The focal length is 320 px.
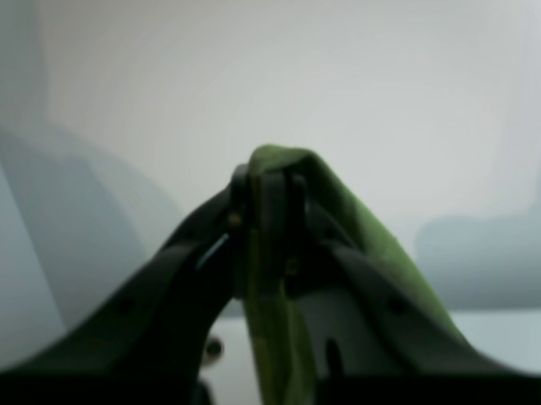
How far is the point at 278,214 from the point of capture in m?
0.097

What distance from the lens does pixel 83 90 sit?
469 millimetres

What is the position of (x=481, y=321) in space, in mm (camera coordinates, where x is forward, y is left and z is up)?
(550, -366, -207)

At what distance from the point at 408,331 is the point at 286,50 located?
0.451 metres

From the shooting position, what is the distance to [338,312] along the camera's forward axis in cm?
7.4

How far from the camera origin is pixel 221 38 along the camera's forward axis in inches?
17.17

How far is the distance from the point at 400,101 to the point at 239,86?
23.9 centimetres

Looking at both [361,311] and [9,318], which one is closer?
[361,311]

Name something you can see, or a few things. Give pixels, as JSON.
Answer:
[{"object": "t-shirt", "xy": [350, 218]}]

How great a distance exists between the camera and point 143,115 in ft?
1.588

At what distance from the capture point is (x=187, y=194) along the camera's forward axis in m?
0.534

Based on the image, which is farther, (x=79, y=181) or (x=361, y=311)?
(x=79, y=181)

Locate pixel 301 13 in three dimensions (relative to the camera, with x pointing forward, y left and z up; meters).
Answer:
(0.427, -0.042, 0.256)

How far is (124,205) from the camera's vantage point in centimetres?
54.8

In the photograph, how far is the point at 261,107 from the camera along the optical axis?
0.476 meters

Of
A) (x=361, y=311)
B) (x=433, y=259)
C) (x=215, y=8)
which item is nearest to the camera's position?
(x=361, y=311)

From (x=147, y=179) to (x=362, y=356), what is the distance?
1.720ft

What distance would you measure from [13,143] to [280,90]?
450 mm
